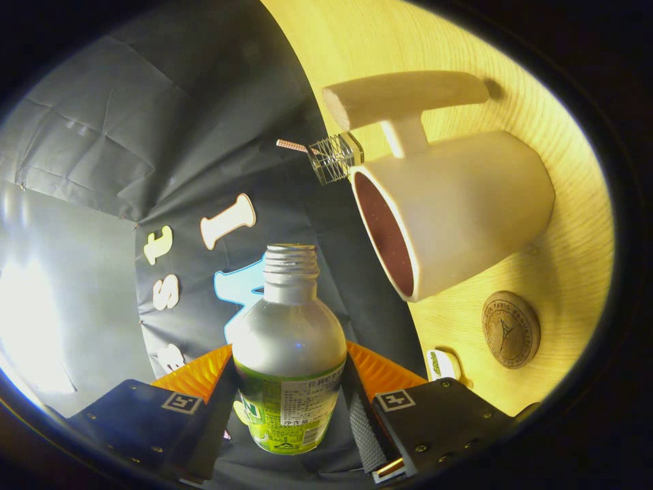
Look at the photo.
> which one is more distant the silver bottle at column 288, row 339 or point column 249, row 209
point column 249, row 209
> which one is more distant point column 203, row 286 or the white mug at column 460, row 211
point column 203, row 286
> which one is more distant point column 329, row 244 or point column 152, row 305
point column 152, row 305
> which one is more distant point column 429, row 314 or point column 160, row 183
point column 160, row 183
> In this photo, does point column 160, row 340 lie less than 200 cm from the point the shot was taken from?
yep
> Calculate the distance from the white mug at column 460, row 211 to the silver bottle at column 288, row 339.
about 9.8 cm
